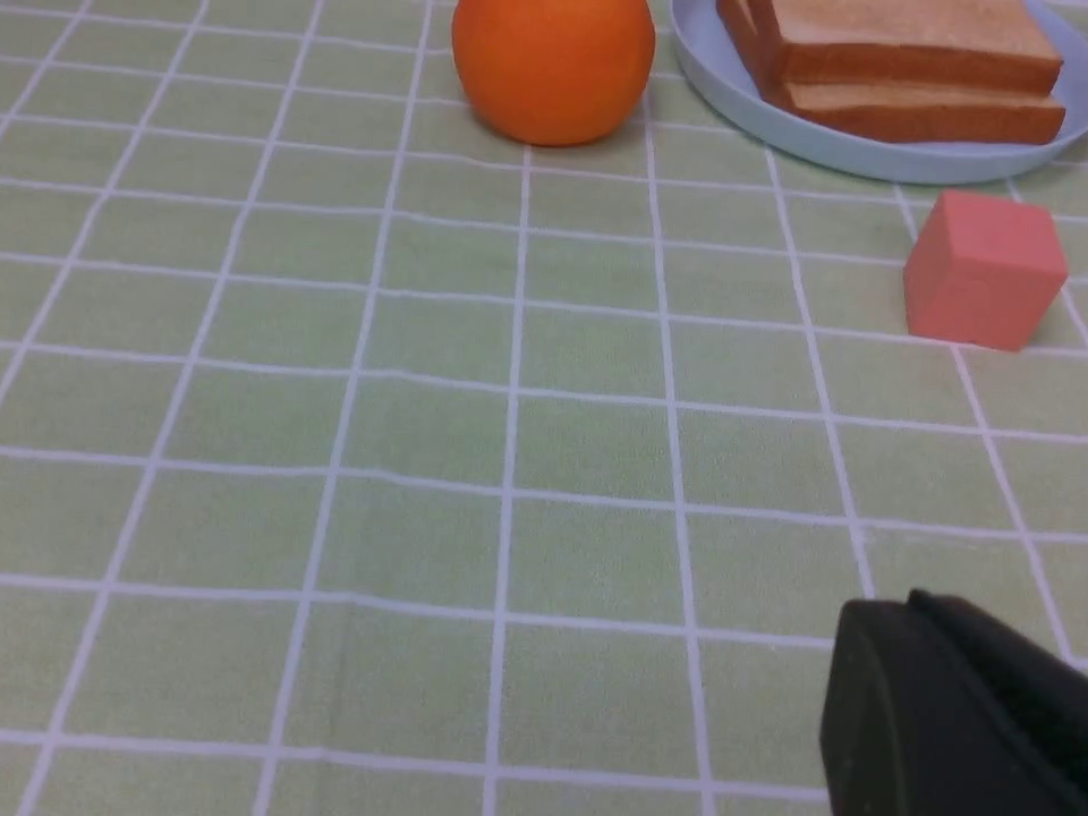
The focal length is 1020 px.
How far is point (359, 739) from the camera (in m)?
0.23
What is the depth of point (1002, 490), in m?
0.30
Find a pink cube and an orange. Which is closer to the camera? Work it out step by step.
Pink cube: at (985, 270), depth ≈ 31.8 cm
Orange: at (553, 66), depth ≈ 36.3 cm
Compare the depths: 31.8 < 36.3
Closer: pink cube
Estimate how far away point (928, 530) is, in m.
0.29
